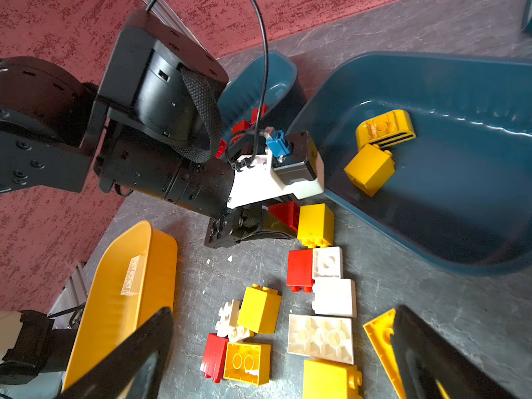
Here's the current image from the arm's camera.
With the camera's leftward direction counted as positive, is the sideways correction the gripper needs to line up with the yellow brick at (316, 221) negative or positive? negative
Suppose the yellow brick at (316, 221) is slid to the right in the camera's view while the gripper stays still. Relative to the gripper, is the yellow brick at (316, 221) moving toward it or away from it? away from it
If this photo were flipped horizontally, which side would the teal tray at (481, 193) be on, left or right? left
